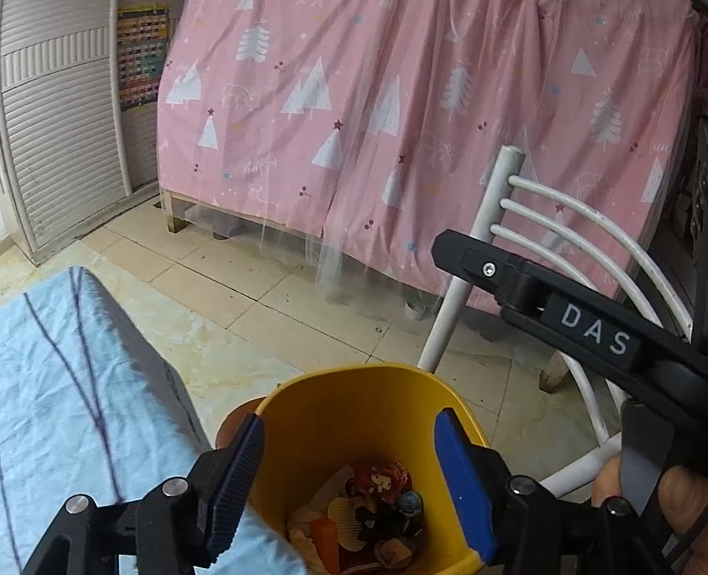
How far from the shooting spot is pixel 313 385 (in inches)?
13.01

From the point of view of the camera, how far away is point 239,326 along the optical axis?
123.5 cm

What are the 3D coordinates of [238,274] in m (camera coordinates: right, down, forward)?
(-0.498, -0.062, 1.465)

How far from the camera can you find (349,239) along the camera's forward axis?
3.981 ft

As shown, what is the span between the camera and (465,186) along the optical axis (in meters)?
1.06

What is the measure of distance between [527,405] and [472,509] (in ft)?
4.13

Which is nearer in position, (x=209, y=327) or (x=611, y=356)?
(x=611, y=356)

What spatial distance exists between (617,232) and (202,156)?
1.50 metres

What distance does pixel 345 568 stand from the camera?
0.33 meters

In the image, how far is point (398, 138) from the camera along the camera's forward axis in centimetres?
102.7

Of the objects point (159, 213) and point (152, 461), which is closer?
point (152, 461)

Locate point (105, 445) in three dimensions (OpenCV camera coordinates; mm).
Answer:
(-133, 79, 137)

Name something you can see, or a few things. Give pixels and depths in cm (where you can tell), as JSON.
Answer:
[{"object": "pink curtain", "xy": [431, 116], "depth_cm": 99.4}, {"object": "light blue cloth", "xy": [4, 412]}, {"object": "yellow trash bin", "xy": [357, 400], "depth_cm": 36.4}]

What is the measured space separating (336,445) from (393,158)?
2.945 feet

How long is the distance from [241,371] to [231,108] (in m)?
1.02

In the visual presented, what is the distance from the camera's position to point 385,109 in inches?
40.54

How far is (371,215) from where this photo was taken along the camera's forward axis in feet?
3.77

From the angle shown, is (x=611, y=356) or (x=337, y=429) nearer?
(x=611, y=356)
